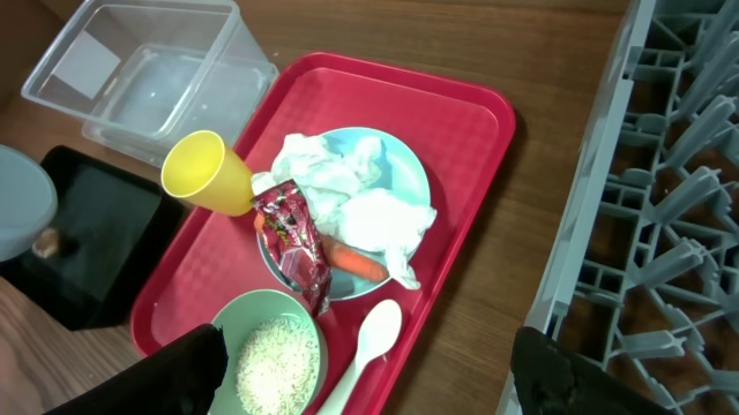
If the cup were shoved to the right across the picture, would it head toward the edge or the middle?
a. the middle
b. the edge
Answer: a. the middle
Say the cup is blown rightward. Does it drift toward the middle or the edge of the image?
a. the middle
b. the edge
Answer: a. the middle
